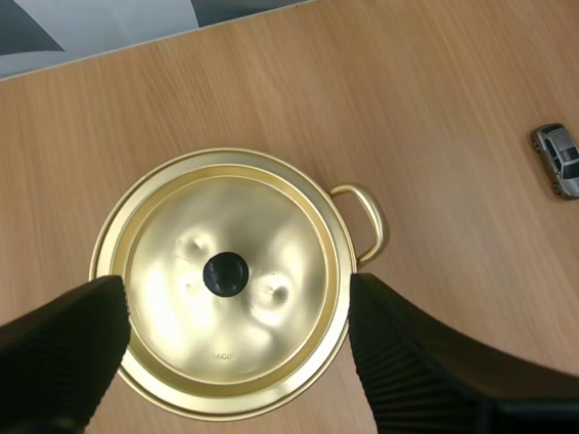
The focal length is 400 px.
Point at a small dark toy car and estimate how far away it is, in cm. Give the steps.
Pixel: (553, 142)
Edges: (545, 125), (578, 197)
Size in the image = sqrt((578 - 545)^2 + (197 - 125)^2) = 79 px
Real size: about 6.7 cm
Distance from the camera = focal length * real size / size in the image = 400 * 6.7 / 79 = 33.9 cm
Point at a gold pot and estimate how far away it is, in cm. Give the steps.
Pixel: (228, 247)
Edges: (169, 410), (277, 158)
Size in the image = sqrt((277 - 169)^2 + (410 - 158)^2) = 274 px
Real size: about 17.2 cm
Distance from the camera = focal length * real size / size in the image = 400 * 17.2 / 274 = 25.1 cm
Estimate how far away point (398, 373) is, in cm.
8.0
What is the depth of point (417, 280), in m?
0.33
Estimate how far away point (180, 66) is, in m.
0.37
